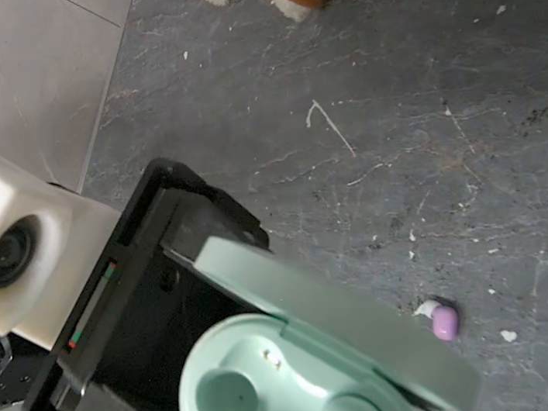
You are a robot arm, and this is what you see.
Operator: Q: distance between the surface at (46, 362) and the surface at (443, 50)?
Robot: approx. 40.0 centimetres
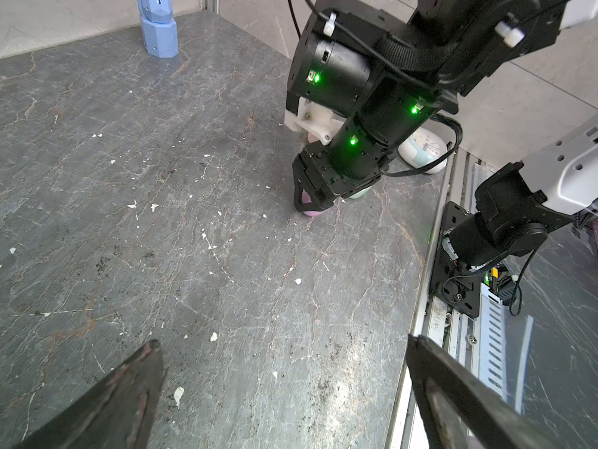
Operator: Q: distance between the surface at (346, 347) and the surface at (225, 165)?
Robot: approx. 28.7 centimetres
